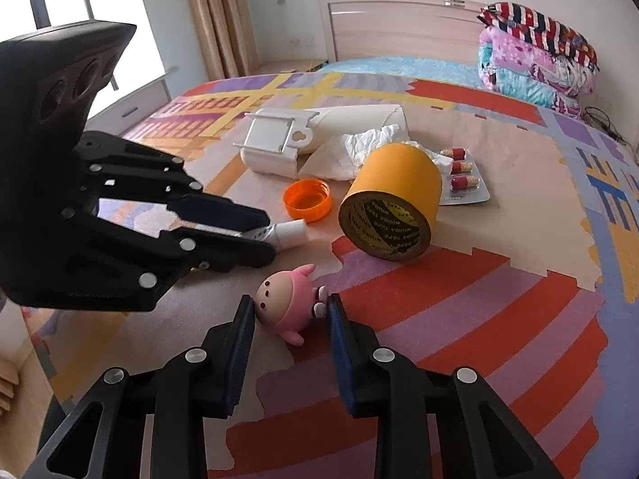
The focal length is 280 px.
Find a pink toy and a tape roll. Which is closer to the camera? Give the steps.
Pink toy: pixel (286, 301), depth ~ 11.0 cm
Tape roll: pixel (386, 213), depth ~ 13.7 cm
Depths: 11.0 < 13.7
Closer: pink toy
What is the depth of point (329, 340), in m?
0.12
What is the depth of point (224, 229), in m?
0.16
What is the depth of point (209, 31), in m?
1.31
